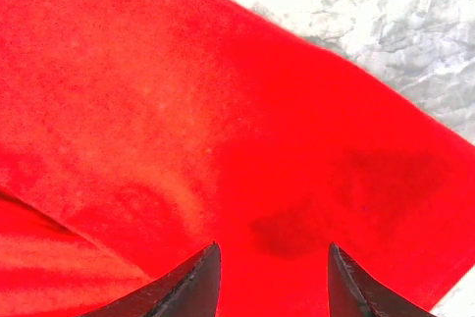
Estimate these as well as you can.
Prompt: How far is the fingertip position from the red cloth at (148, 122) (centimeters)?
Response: Roughly 7 centimeters

